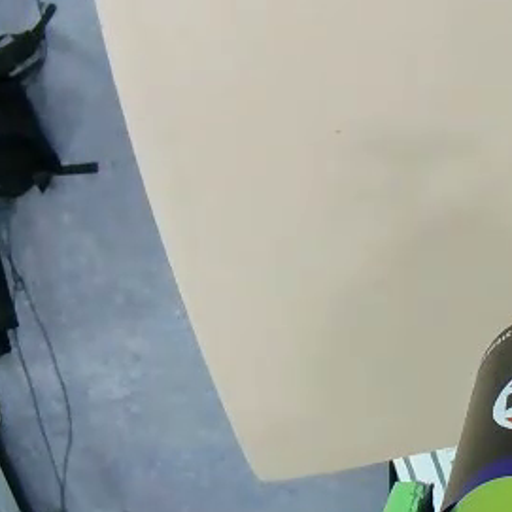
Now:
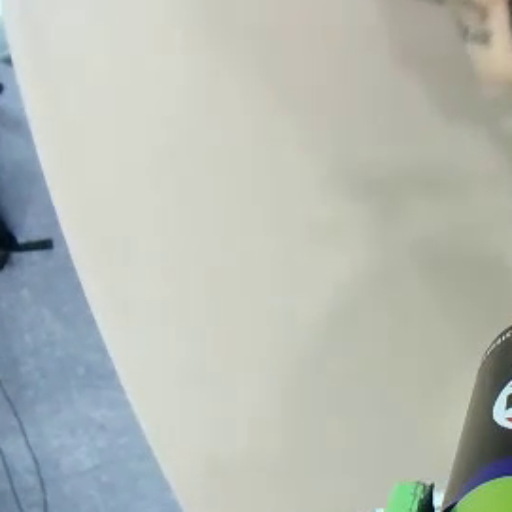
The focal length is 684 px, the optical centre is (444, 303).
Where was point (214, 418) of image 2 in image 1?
[278, 337]
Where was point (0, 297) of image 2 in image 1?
[40, 220]
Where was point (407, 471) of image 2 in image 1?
hidden
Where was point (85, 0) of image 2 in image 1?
out of view
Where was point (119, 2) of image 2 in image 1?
out of view
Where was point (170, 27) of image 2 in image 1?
out of view
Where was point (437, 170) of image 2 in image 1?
out of view
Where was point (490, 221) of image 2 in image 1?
out of view
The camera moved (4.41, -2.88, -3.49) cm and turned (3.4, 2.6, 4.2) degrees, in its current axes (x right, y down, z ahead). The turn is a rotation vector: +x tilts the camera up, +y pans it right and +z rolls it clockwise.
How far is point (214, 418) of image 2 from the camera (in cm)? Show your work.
In image 1: (278, 337)
Lens distortion: too large to triangulate
Depth ≈ 55.0 cm
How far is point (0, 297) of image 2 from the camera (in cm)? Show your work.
In image 1: (40, 220)
Lens distortion: too large to triangulate
Depth ≈ 156.4 cm
